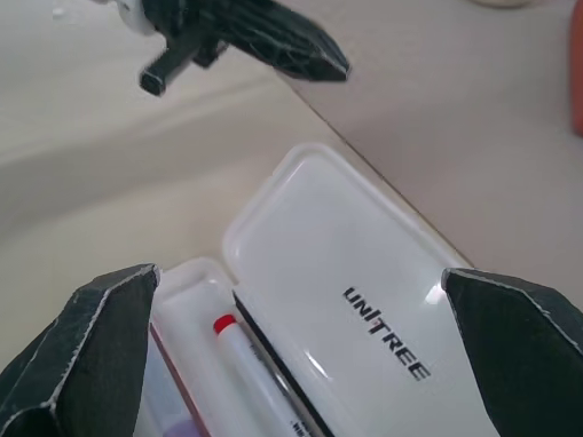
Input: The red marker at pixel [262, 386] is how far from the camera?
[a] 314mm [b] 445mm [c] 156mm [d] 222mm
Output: [d] 222mm
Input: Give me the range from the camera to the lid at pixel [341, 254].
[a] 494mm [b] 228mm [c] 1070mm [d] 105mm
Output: [b] 228mm
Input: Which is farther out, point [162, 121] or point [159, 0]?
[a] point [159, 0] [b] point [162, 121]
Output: [b] point [162, 121]
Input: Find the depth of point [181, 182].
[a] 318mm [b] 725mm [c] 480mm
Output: [a] 318mm
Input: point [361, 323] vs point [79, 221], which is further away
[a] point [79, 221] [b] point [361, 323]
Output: [a] point [79, 221]
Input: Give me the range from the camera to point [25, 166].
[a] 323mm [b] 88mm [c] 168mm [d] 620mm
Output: [a] 323mm
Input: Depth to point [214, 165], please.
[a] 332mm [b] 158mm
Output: [a] 332mm
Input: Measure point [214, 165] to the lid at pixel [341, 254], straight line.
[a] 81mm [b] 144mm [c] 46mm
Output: [b] 144mm
